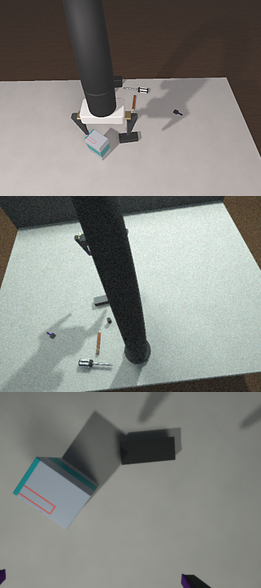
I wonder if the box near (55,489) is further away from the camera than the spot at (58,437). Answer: No.
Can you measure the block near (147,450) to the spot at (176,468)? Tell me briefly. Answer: Roughly 2.2 inches.
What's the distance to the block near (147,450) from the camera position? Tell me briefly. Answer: Roughly 11.0 inches from the viewpoint.
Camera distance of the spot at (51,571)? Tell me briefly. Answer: That's 12.6 inches.
